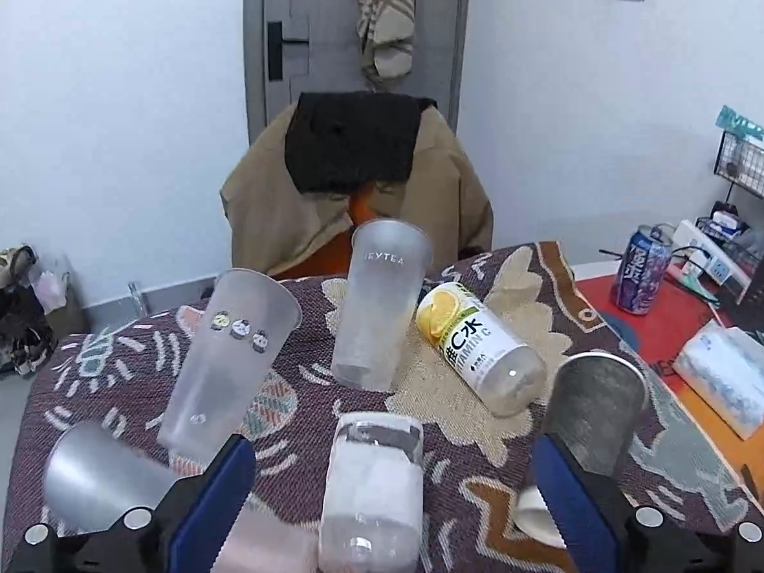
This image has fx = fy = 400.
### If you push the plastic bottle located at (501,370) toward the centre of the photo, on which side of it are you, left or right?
Right.

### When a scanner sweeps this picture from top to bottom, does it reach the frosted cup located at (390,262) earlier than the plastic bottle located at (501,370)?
Yes.

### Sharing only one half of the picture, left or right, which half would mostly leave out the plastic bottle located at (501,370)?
Left.

